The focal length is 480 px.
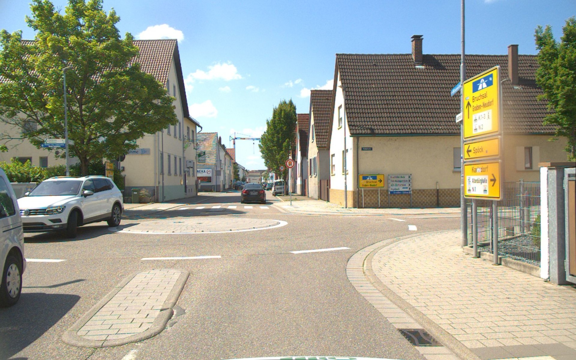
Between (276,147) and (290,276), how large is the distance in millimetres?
45426

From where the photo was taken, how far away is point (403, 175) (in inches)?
1037

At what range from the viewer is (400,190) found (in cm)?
2625

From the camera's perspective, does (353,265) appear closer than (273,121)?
Yes

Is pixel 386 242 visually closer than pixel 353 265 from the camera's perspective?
No

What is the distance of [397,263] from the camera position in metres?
8.75

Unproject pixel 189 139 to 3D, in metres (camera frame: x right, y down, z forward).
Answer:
(-11.34, -3.89, 53.28)

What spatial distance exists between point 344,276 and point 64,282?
440 cm

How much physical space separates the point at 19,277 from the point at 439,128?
23.6 metres

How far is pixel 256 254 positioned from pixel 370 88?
2032 centimetres

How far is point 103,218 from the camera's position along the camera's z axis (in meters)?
15.3

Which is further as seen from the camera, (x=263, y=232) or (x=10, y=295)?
(x=263, y=232)

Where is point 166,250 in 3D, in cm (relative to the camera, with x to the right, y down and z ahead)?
(-277, 154, 1067)

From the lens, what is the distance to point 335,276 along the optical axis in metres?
7.80

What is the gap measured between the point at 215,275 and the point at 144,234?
671 centimetres

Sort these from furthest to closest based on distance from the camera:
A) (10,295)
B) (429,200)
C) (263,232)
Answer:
(429,200)
(263,232)
(10,295)

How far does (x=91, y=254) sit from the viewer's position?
33.9ft

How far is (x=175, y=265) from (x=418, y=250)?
5.03 m

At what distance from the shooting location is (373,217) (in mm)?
19680

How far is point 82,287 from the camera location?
715cm

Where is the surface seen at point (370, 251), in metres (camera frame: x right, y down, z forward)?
(1.67, 1.54, 10.43)

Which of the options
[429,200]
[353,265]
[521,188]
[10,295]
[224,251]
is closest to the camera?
[10,295]

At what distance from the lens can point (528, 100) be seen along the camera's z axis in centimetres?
2854
